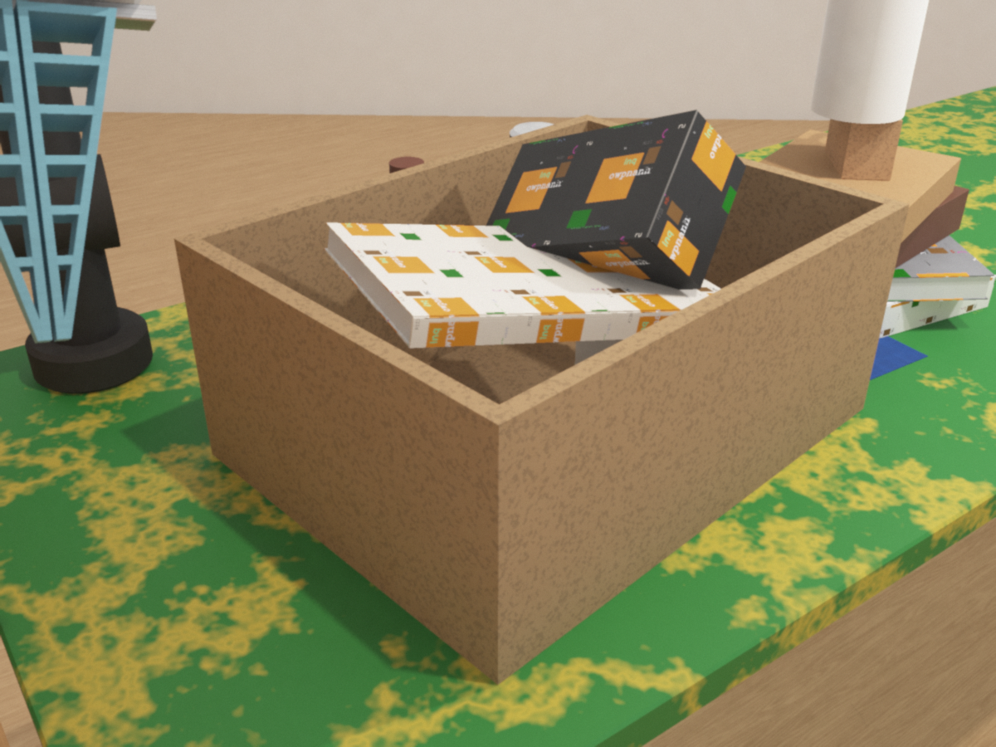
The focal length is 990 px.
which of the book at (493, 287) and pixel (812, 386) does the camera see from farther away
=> Pixel (812, 386).
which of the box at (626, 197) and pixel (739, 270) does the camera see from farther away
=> Pixel (739, 270).
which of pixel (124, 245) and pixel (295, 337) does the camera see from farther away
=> Pixel (124, 245).
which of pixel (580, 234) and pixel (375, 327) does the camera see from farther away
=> Pixel (375, 327).
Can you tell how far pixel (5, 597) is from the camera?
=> 600 mm.
